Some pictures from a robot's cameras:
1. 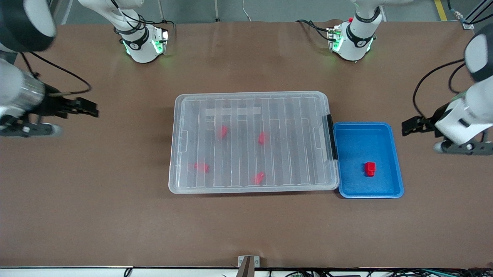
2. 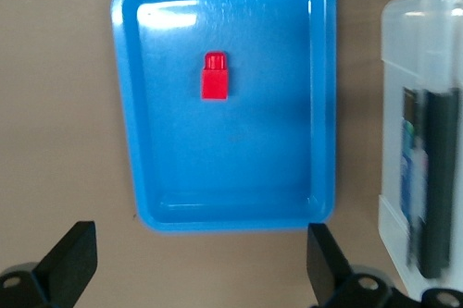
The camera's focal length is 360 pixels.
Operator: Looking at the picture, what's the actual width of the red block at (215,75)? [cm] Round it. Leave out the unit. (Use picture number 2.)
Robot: 3
